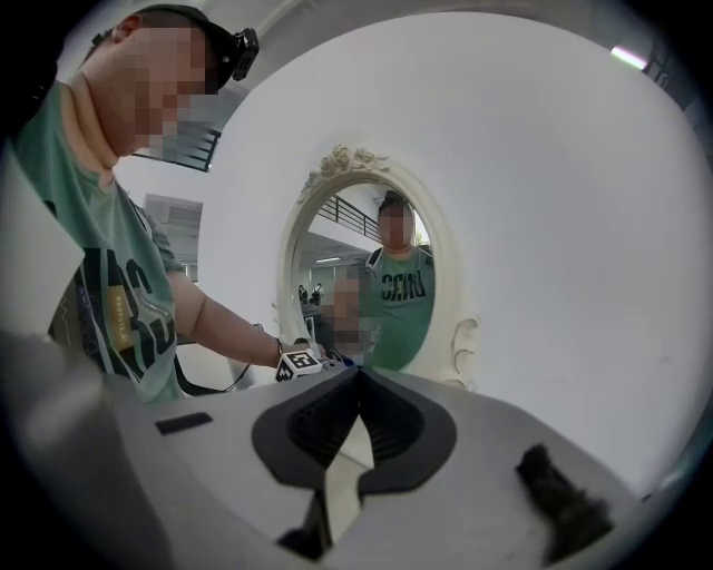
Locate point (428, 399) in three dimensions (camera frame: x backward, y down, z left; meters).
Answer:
(-0.063, 0.051, -0.031)

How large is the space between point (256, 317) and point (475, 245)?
81.1 cm

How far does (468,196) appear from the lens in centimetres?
25.7

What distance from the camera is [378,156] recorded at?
33.7 centimetres

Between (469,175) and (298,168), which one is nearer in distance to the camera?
(469,175)

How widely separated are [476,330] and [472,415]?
27.1cm

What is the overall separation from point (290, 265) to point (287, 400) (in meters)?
0.536

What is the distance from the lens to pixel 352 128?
384 mm

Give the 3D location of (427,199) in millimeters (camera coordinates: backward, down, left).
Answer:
(-294, -163, -134)

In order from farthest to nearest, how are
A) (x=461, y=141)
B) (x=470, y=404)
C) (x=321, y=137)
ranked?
(x=321, y=137), (x=461, y=141), (x=470, y=404)

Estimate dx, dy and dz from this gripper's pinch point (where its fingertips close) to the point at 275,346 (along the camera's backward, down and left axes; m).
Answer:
(-0.240, 0.090, 0.180)

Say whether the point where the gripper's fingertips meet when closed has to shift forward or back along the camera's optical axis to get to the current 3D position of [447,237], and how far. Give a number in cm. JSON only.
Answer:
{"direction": "forward", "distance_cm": 17.3}

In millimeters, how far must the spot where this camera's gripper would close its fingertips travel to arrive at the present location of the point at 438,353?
258

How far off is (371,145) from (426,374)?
54.1 centimetres

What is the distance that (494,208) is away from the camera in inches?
9.28

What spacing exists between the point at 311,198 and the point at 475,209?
16.83 inches

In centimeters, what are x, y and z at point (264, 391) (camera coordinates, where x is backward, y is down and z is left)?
(-6.6, 5.2, 4.5)

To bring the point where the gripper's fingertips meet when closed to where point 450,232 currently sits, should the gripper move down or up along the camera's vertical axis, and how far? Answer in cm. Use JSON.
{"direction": "up", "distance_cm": 14.7}

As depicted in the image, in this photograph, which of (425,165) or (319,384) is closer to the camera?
(319,384)

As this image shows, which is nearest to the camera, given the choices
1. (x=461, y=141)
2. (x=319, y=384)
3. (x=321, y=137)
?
(x=319, y=384)

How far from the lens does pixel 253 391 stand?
0.211ft

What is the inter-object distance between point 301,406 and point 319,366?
0.942 feet

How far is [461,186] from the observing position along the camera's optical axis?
0.261 meters

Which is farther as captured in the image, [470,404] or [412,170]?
[412,170]

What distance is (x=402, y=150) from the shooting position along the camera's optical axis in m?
0.312

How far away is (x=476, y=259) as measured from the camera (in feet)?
0.846

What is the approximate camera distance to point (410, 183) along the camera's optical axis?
30.9 cm
